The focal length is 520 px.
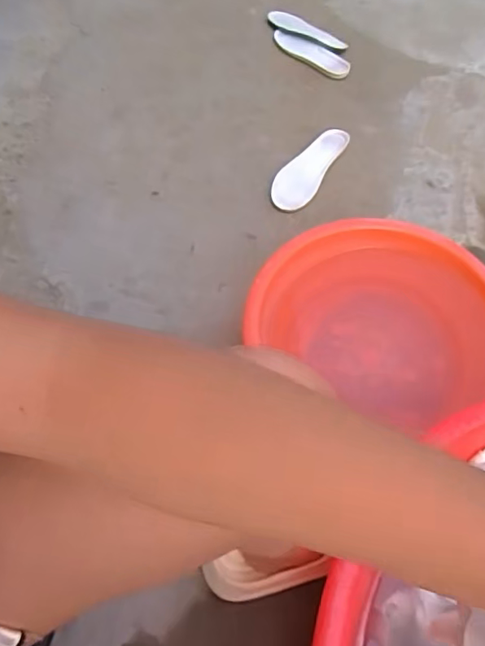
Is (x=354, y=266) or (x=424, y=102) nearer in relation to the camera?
(x=354, y=266)

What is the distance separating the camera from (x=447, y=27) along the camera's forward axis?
49.08 inches

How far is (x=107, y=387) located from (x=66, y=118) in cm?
112.2

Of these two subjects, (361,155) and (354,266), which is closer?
(354,266)

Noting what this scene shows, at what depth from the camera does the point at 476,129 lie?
1016 millimetres

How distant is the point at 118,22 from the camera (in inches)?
57.26

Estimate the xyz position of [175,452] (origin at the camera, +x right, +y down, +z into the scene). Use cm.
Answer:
(-2.4, 4.5, 19.3)

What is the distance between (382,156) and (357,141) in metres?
0.062

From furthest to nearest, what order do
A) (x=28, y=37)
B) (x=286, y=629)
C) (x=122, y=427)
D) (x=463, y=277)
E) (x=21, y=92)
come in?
1. (x=28, y=37)
2. (x=21, y=92)
3. (x=463, y=277)
4. (x=286, y=629)
5. (x=122, y=427)

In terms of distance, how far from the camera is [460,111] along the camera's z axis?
105.6 centimetres

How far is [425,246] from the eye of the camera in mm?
747

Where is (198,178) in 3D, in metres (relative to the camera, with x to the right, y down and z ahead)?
(-0.083, -0.279, 0.986)

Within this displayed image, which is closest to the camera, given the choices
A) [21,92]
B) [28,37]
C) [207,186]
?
[207,186]

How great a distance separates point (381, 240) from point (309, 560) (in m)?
0.441

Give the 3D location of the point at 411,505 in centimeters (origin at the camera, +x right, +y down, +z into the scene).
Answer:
(5.0, 5.3, 15.7)

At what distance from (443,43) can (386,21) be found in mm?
165

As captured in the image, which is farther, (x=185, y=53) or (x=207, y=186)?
(x=185, y=53)

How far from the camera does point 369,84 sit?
1.107 m

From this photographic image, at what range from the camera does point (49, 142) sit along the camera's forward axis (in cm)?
108.8

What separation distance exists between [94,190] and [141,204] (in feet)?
0.350

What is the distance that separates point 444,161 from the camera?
97.6 centimetres

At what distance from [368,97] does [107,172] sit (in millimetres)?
576

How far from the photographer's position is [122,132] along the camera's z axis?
1.091 m
